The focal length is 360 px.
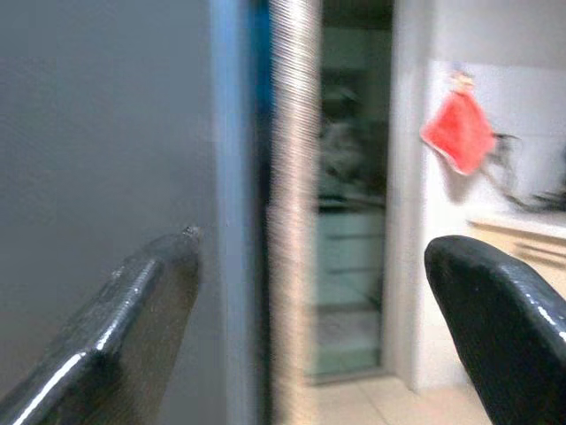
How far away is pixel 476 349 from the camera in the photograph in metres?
0.076

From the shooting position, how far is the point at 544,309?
61 millimetres

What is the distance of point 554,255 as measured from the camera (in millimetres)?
1031

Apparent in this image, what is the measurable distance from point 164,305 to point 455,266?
0.215ft

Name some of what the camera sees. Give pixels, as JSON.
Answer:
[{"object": "fridge door", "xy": [106, 132]}, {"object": "red cloth", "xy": [461, 132]}]

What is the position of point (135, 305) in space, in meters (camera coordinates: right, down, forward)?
(-0.027, 0.017, 0.064)

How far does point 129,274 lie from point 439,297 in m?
0.074

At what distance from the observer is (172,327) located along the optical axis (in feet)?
0.260

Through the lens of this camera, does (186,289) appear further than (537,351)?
Yes

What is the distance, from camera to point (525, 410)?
0.063 m

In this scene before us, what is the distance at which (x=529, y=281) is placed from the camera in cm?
6.7

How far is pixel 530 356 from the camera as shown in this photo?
0.199ft

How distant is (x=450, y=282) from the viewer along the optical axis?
8.5 centimetres

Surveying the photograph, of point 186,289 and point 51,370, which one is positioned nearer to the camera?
point 51,370

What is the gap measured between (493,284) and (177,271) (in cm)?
6.6

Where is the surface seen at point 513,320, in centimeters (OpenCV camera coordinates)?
(4.1, 1.9, 6.4)

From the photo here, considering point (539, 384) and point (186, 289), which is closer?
point (539, 384)
